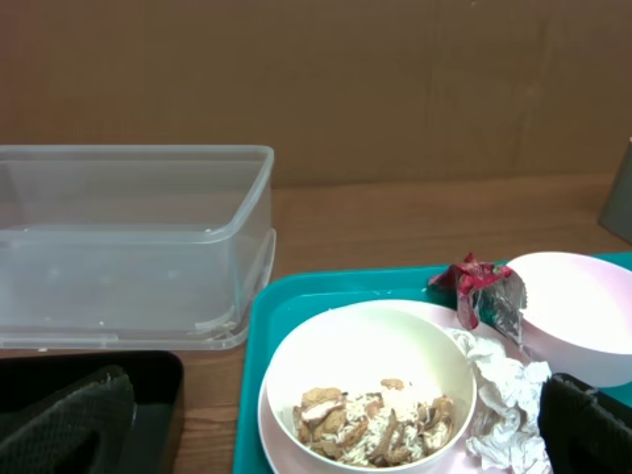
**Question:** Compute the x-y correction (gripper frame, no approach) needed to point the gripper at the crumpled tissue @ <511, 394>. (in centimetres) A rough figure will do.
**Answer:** You'd move 10 centimetres right and 11 centimetres down.

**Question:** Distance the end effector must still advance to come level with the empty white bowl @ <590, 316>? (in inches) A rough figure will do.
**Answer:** Around 9 inches to go.

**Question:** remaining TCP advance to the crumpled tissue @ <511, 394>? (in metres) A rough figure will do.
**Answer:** About 0.10 metres.

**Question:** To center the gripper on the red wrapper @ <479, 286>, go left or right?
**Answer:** Should be right.

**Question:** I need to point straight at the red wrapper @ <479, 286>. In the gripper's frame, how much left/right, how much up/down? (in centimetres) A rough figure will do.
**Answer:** Move the gripper 10 centimetres right and 8 centimetres down.

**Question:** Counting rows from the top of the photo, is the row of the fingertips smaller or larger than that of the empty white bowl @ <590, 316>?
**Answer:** The row number is larger for the fingertips.

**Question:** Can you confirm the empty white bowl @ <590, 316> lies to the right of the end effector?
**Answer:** Yes.

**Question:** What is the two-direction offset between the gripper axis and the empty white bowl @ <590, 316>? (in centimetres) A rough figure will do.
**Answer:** Go 21 centimetres right and 14 centimetres down.

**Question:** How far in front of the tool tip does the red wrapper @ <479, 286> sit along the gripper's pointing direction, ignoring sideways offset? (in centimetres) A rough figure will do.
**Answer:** Around 17 centimetres to go.

